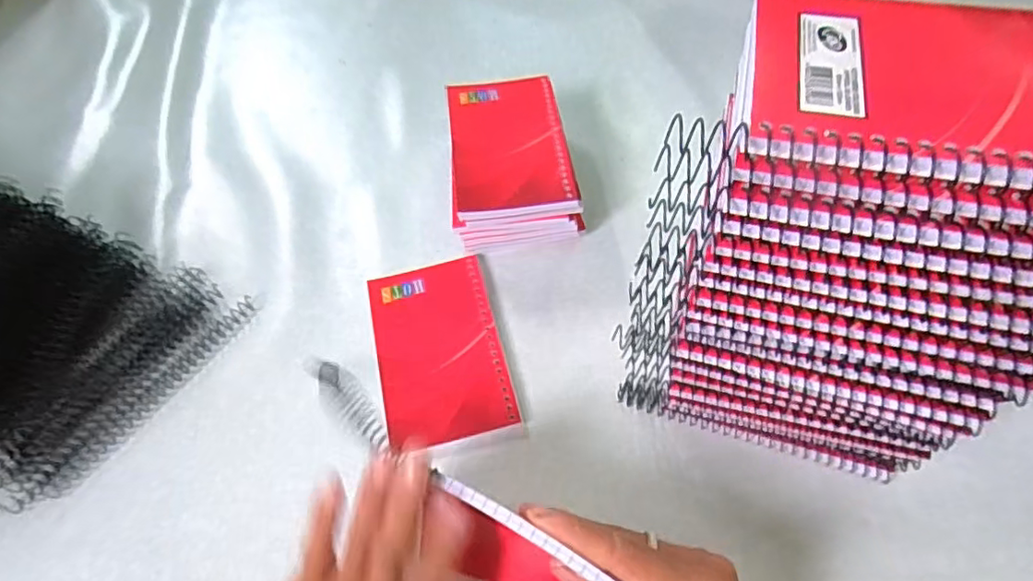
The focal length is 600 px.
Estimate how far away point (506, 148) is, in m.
0.423
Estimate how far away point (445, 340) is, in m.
0.385
